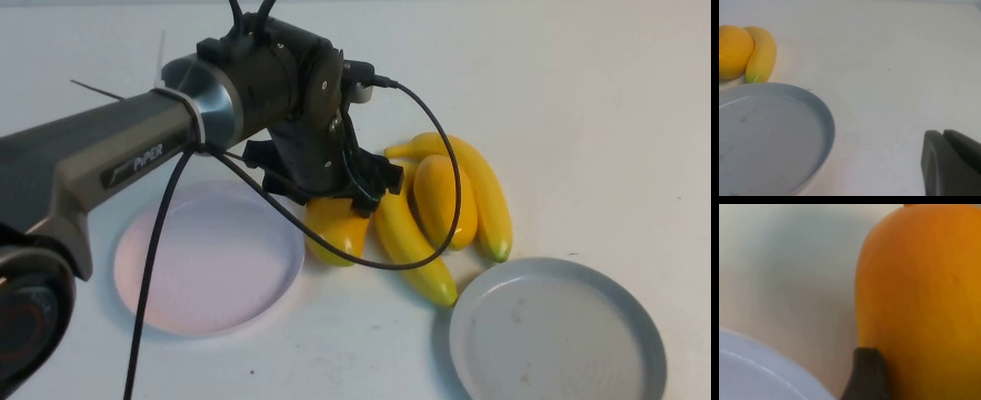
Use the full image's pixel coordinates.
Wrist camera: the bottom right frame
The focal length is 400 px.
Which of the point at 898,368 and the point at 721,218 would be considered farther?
the point at 721,218

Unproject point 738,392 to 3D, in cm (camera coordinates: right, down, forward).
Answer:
(-4.4, 3.6, 15.5)

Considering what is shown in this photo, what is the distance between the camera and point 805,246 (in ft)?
0.516

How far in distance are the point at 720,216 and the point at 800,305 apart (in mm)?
47

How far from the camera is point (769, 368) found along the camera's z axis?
0.155 meters

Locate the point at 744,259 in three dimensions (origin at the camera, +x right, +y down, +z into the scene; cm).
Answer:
(-4.2, -1.7, 15.6)

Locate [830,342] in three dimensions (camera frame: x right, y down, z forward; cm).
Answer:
(-0.8, 1.7, 16.1)

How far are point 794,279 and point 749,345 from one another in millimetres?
32

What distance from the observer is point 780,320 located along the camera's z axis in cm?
15.8

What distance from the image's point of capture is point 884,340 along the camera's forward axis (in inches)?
4.02

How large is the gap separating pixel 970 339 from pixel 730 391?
0.102 meters

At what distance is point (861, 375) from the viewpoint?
97mm

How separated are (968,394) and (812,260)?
0.088 m

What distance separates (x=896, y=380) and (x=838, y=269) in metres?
0.070

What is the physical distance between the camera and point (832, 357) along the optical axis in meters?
0.161

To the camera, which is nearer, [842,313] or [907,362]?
[907,362]

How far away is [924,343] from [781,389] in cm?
8.1

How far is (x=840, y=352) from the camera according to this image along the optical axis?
162 millimetres

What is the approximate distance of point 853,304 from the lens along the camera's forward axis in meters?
0.161

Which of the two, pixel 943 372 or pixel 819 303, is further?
pixel 819 303

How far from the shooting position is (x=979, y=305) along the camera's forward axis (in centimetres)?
9.1
